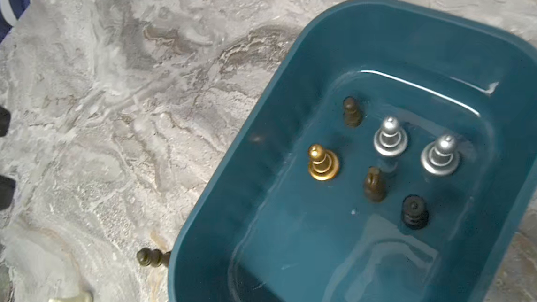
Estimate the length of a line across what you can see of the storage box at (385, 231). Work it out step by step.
True size ~ 16.4 cm
Opposite edges: (234, 140), (486, 293)
Size in pixels = sqrt((486 - 234)**2 + (293 - 140)**2) = 295 px
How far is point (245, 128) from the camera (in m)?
0.216
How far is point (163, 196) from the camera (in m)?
0.300
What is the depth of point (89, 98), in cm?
36.8
